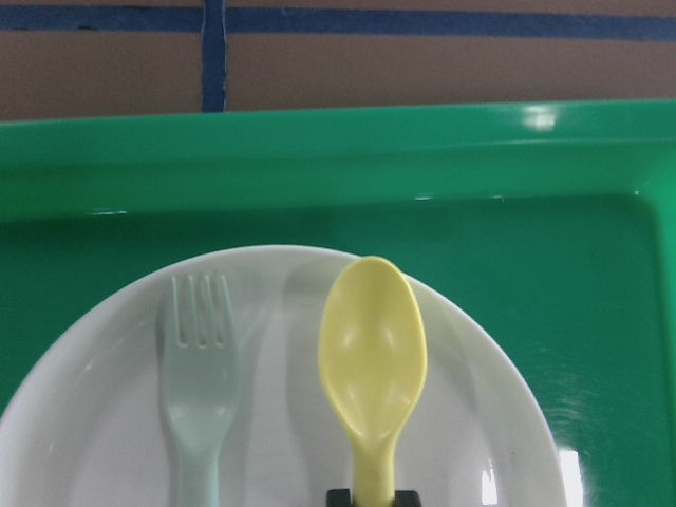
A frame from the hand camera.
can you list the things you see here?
there's a yellow spoon, a pale grey-green fork, a white plate, a green tray and some blue tape on a brown surface.
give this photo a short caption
spoon and fork over a white plate
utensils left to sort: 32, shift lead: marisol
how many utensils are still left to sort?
there are 32 utensils left to sort.
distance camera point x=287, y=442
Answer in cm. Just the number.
17.1
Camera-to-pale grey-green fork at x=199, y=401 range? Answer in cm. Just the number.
16.4
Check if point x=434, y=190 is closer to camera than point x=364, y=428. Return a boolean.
False
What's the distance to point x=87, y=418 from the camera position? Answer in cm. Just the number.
16.3
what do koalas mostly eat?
koalas mostly eat eucalyptus leaves.
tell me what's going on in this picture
a white plate sits in a green tray, with a pale fork and a yellow spoon over it. small dark tips show at the spoon's handle by the bottom edge. behind the tray there's a brown surface marked with blue lines.
